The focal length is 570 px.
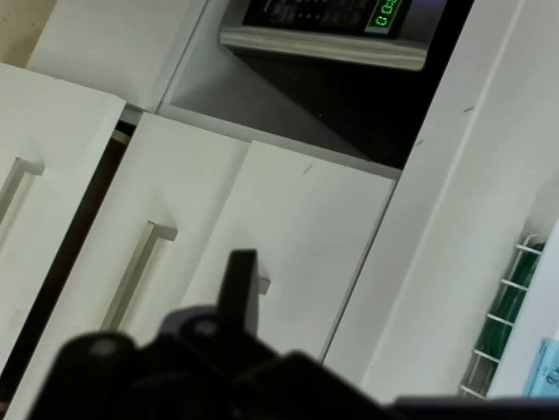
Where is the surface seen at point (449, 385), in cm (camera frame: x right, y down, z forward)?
(15.8, 16.4, 52.8)

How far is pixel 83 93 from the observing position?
76.7cm

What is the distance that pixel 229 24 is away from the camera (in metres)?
0.743

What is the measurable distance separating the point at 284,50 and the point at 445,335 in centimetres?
36.6

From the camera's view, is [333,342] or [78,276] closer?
[333,342]

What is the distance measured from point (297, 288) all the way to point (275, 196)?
91mm

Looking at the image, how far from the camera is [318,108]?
0.887 m

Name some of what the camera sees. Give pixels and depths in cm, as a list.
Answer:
- topmost drawer (318, 215): 47.2 cm

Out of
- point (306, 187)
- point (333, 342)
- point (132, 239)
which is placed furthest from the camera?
point (132, 239)

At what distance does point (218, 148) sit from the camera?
0.608 meters

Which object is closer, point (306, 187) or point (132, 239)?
point (306, 187)

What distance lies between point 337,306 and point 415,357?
82mm

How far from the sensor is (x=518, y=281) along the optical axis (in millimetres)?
538

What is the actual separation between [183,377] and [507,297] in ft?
1.605

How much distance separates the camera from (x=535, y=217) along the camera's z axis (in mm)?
571

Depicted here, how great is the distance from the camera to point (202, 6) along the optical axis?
0.751 meters

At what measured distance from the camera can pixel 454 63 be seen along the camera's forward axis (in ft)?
1.457

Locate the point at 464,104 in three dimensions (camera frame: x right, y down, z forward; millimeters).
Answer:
(140, -80, 427)
